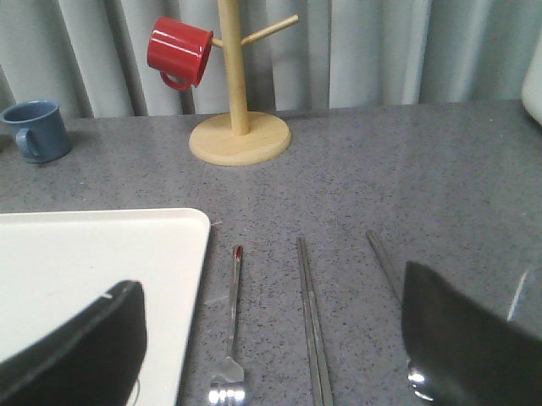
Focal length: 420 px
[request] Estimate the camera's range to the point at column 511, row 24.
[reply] 64.3 cm
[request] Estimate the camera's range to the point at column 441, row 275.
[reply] 38.4 cm
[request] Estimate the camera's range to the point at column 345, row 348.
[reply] 32.9 cm
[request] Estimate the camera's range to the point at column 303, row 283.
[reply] 38.1 cm
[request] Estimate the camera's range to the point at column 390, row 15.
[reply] 62.7 cm
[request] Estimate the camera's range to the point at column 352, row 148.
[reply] 58.1 cm
